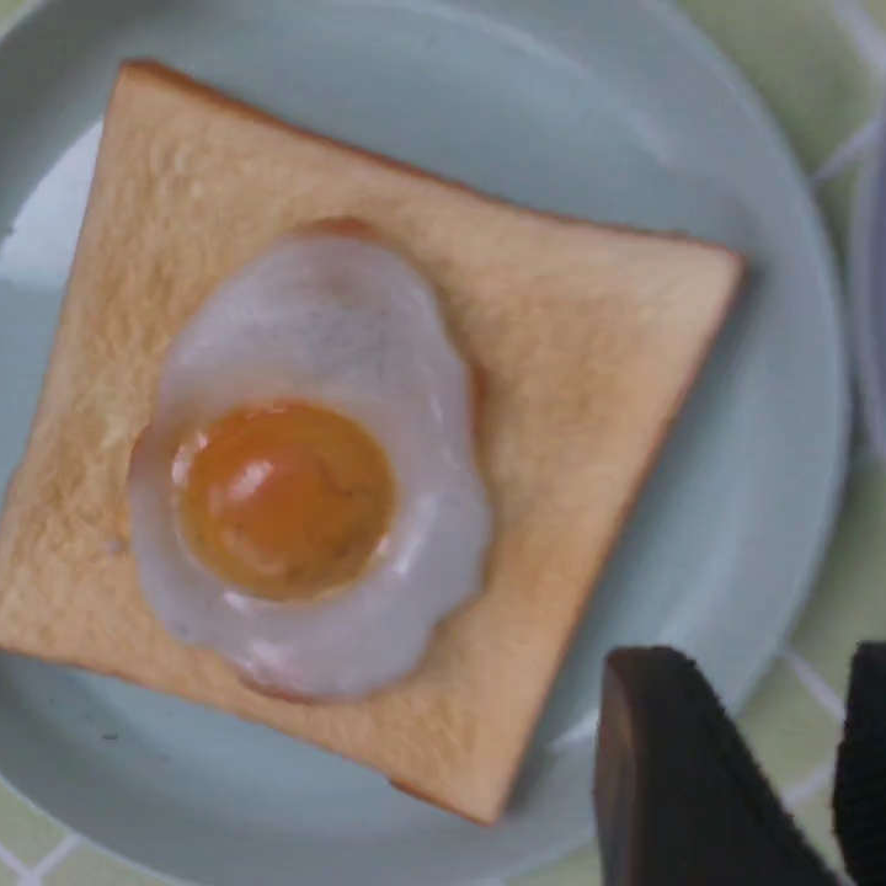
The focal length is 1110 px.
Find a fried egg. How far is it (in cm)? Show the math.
Location: (307, 487)
Edge pixels: (271, 245), (334, 696)
Apparent size = sqrt((334 - 271)^2 + (696 - 245)^2) = 455 px
Real size: about 7.9 cm
Depth = focal length * real size / apparent size = 1110 * 7.9 / 455 = 19.3 cm
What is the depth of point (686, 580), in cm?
21.7
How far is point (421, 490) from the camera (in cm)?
19.1
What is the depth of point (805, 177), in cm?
19.8
